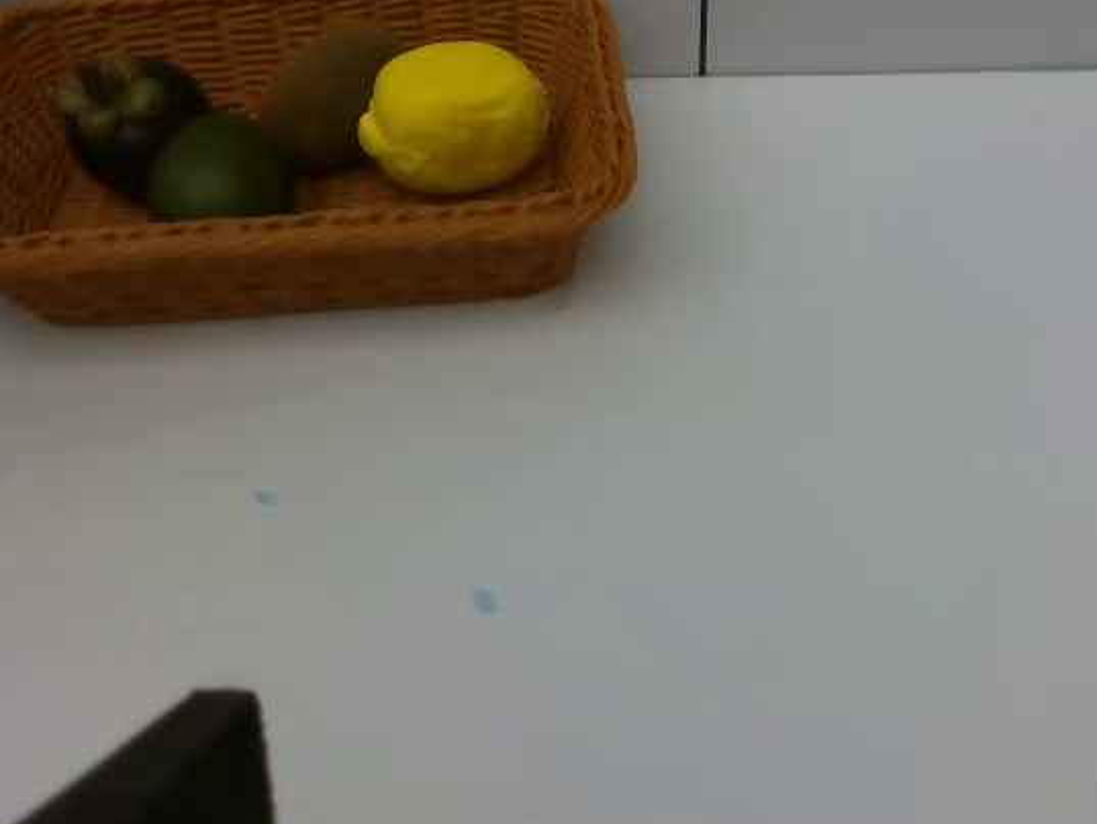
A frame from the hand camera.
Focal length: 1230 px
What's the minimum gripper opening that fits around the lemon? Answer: 83 millimeters
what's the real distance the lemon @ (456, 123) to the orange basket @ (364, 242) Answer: 89 millimeters
